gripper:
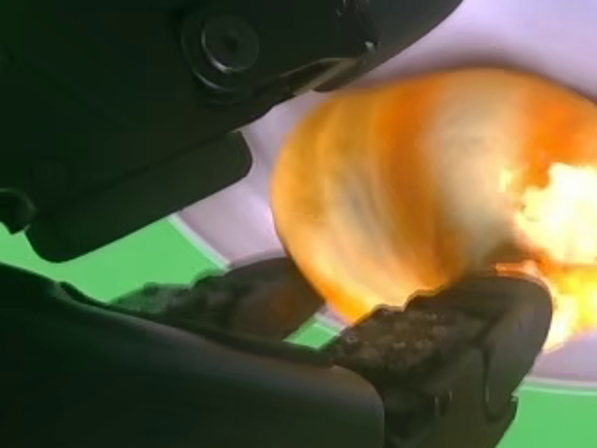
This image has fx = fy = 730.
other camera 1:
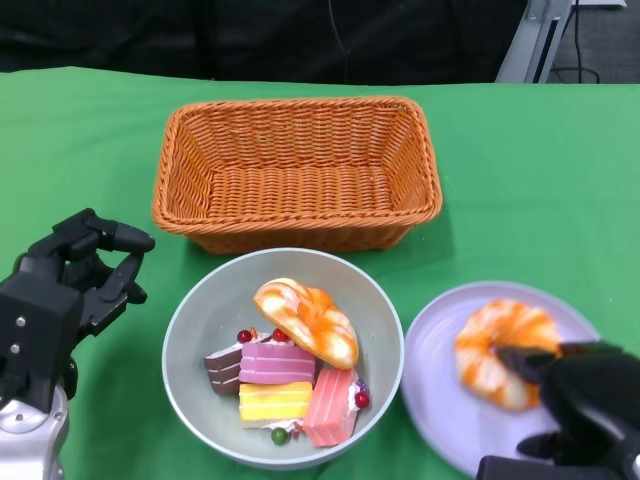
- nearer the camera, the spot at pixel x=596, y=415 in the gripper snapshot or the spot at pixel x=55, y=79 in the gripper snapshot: The spot at pixel x=55, y=79 in the gripper snapshot.
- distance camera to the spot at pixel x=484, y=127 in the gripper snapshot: 12.7 cm.
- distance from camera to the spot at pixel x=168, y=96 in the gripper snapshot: 8.0 cm.
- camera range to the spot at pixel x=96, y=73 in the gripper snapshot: 7.6 cm.
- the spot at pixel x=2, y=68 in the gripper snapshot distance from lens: 7.1 cm.
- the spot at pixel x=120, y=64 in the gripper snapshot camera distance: 7.7 cm.
